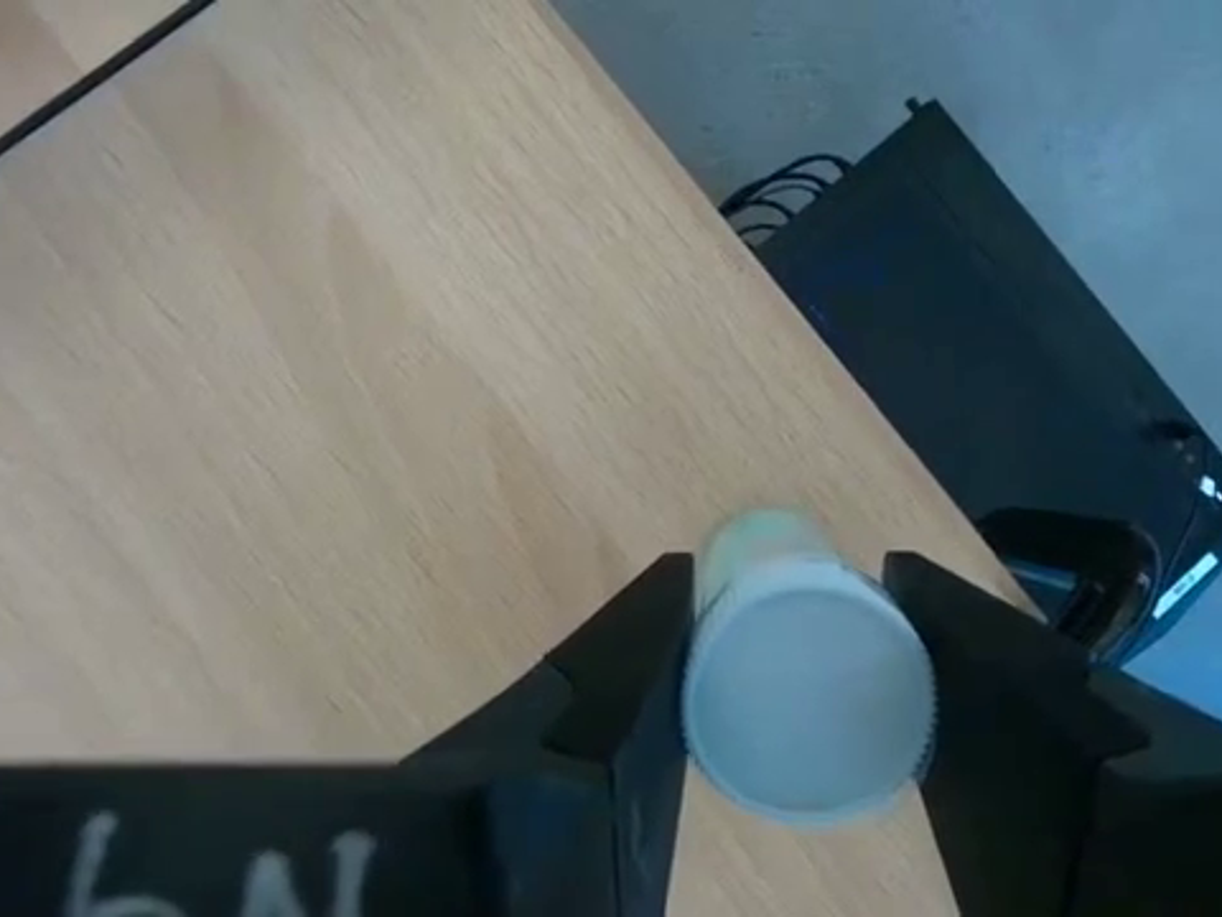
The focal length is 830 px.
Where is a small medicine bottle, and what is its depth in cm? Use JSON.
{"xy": [805, 689], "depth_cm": 8.3}
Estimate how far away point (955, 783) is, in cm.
8.2
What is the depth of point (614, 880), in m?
0.064
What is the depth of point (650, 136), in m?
0.146
